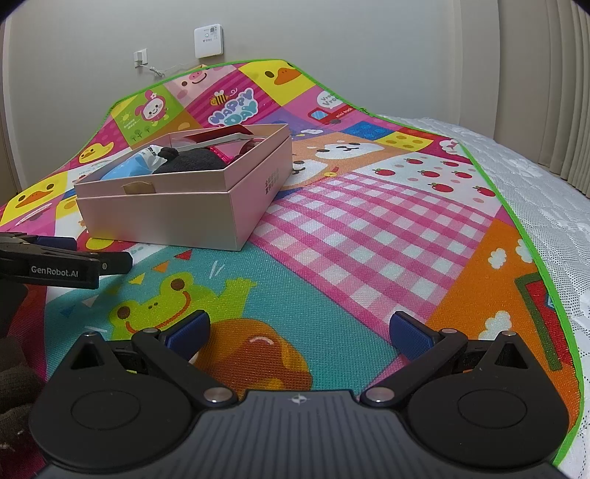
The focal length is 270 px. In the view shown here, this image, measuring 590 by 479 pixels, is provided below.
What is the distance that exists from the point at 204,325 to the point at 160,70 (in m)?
1.434

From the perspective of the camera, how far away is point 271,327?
0.487 feet

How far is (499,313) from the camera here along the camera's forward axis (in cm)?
13.7

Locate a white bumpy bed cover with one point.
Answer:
(545, 192)

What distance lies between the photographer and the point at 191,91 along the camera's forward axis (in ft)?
2.153

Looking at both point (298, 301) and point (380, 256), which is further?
point (380, 256)

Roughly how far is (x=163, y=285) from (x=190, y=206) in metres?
0.063

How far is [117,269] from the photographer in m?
0.176

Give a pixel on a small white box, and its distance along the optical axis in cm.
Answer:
[208,36], 91.1 cm

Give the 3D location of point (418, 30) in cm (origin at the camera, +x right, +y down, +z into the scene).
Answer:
(53.3, -97.9, 85.4)

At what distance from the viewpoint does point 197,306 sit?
163 mm

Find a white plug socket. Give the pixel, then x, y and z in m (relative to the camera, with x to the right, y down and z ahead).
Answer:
(140, 57), at (-0.813, -0.977, 0.970)

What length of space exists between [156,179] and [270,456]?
0.684ft

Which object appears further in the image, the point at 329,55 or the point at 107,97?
the point at 107,97

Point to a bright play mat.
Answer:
(368, 228)

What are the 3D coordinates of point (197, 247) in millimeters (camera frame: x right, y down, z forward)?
(-85, -1, 218)

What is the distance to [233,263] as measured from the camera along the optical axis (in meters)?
0.201

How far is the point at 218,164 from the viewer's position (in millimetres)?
211

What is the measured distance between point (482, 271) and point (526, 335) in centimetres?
6.6

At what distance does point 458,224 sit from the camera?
8.94 inches

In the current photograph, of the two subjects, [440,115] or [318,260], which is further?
[440,115]
